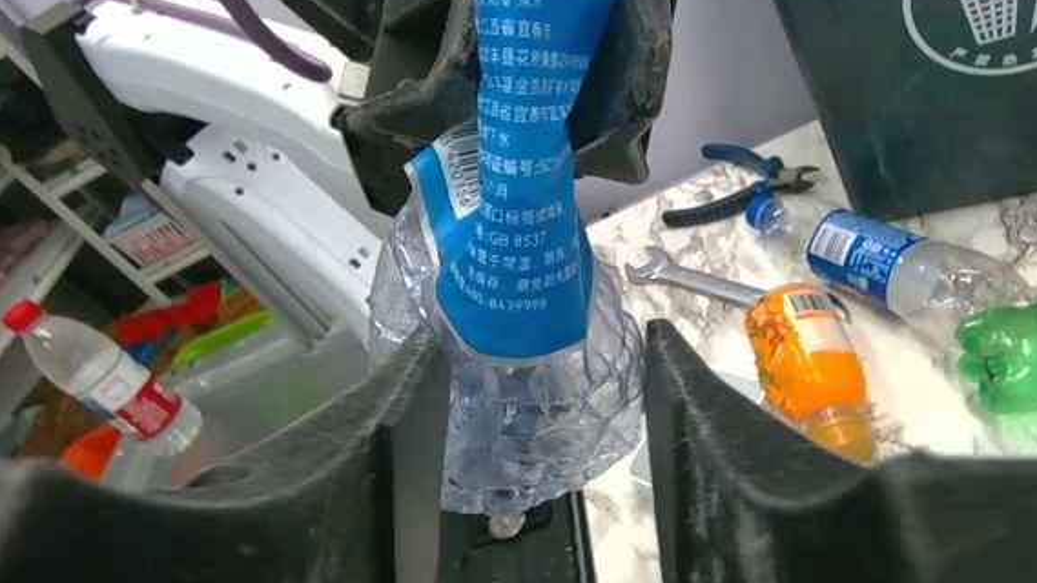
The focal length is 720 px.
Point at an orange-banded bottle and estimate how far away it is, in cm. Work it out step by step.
Position in the image: (811, 378)
Edge pixels: (768, 397), (857, 360)
Size in the image = √((857 − 768)² + (397 − 360)²) = 96 px
Actual size ≈ 6.2 cm
Depth = focal length × actual size / size in the image = 720 × 6.2 / 96 = 46.5 cm
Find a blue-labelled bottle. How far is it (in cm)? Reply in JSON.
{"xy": [934, 283], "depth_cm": 46.5}
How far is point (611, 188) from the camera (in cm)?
80.2
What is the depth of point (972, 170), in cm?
53.4
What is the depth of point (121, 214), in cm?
242.6
